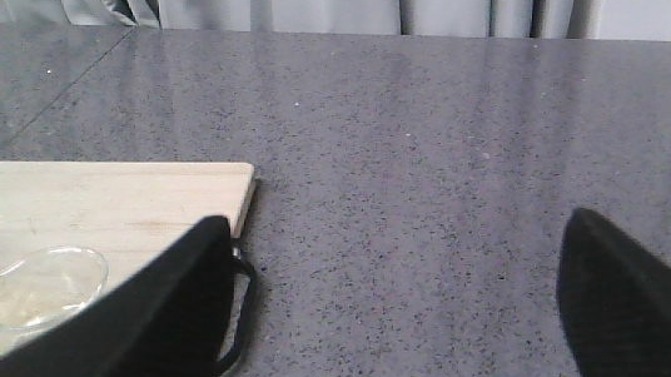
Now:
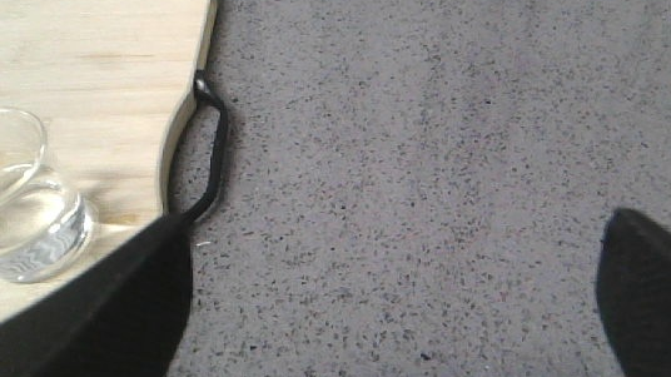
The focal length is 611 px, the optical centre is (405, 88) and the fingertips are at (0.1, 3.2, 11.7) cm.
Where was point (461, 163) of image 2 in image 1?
[476, 334]
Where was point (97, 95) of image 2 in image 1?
[142, 257]
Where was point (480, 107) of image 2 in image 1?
[494, 282]
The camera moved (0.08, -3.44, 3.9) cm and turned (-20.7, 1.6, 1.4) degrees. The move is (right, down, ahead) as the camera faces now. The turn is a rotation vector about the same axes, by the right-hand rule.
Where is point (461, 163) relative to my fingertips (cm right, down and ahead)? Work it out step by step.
Match in image 1: (476, 334)
Lens distortion: small
Corrected for the turn = (476, 334) rotated by (20.7, -1.6, -1.4) degrees = (457, 99)
Disparity in y = 99 - 163 = -64 px
Pixels from centre = 99 - 88 = 11 px
Depth = (focal length · move down - pixels from centre · move ahead) / disparity = (611 · (-3.44) - 11 · 3.9) / (-64) = (-2101.84 - 42.9) / (-64) = -2144.74 / (-64) = 33.5 cm
Right of the camera = (x - centre x) · depth / focal length = (461 - 405) · 33.5 / 611 = 3.1 cm
Down from the camera = (y - centre y) · depth / focal length = (163 - 88) · 33.5 / 611 = 4.1 cm
Offset = (right, down, depth) - fingertips = (3.1, 4.1, 33.5) - (0.1, 3.2, 11.7) = (3.0, 0.9, 21.8) cm
Between the fingers? no
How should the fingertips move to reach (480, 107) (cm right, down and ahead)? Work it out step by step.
Match in image 1: (494, 282)
Lens distortion: small
Corrected for the turn = (494, 282) rotated by (20.7, -1.6, -1.4) degrees = (475, 53)
Disparity in y = 53 - 107 = -54 px
Pixels from centre = 53 - 88 = -35 px
Depth = (focal length · move down - pixels from centre · move ahead) / disparity = (611 · (-3.44) - (-35) · 3.9) / (-54) = (-2101.84 - (-136.5)) / (-54) = -1965.34 / (-54) = 36.4 cm
Right of the camera = (x - centre x) · depth / focal length = (480 - 405) · 36.4 / 611 = 4.5 cm
Down from the camera = (y - centre y) · depth / focal length = (107 - 88) · 36.4 / 611 = 1.1 cm
Offset = (right, down, depth) - fingertips = (4.5, 1.1, 36.4) - (0.1, 3.2, 11.7) = (4.4, -2.1, 24.7) cm
Between the fingers? no
